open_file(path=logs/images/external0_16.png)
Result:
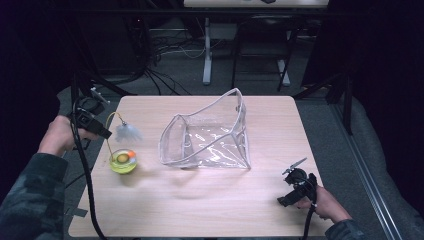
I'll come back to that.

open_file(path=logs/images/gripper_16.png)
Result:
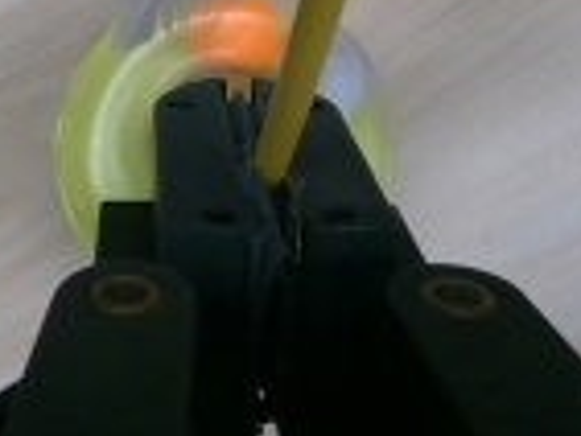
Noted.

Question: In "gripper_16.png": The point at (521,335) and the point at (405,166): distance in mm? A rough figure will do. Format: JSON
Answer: {"estimate_mm": 231}

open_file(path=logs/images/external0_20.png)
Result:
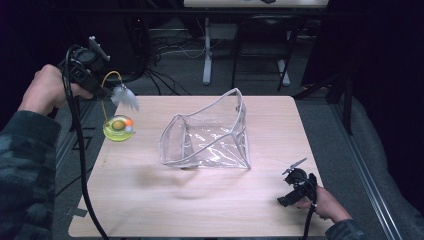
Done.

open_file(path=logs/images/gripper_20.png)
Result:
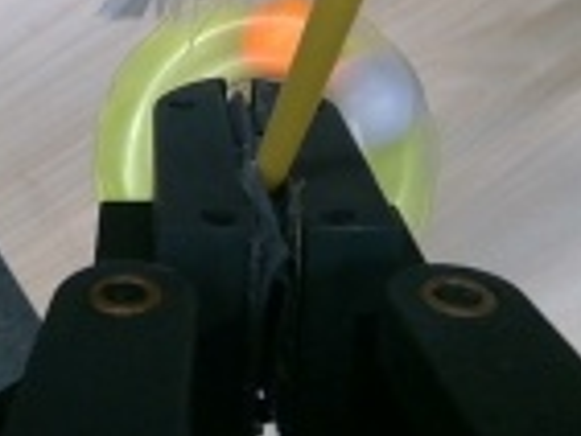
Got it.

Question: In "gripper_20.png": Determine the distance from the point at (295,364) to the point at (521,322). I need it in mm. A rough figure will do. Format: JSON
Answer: {"estimate_mm": 24}

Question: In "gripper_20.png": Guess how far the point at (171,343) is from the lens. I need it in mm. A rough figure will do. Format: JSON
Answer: {"estimate_mm": 70}

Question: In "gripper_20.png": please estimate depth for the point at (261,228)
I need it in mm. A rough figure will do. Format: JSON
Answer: {"estimate_mm": 93}

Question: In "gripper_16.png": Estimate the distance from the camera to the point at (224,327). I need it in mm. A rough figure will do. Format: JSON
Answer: {"estimate_mm": 88}

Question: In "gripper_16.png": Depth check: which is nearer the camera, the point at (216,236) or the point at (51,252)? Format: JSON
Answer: {"estimate": "point at (216,236)"}

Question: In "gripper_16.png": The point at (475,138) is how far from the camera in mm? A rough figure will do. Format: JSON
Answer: {"estimate_mm": 303}

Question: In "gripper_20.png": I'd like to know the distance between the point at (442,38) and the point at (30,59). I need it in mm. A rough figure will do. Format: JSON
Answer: {"estimate_mm": 191}

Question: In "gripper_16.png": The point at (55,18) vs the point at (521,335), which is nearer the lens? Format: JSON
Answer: {"estimate": "point at (521,335)"}

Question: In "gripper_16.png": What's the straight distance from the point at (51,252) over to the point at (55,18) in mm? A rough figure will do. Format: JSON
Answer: {"estimate_mm": 77}

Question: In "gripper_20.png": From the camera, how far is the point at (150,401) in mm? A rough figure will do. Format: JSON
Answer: {"estimate_mm": 63}

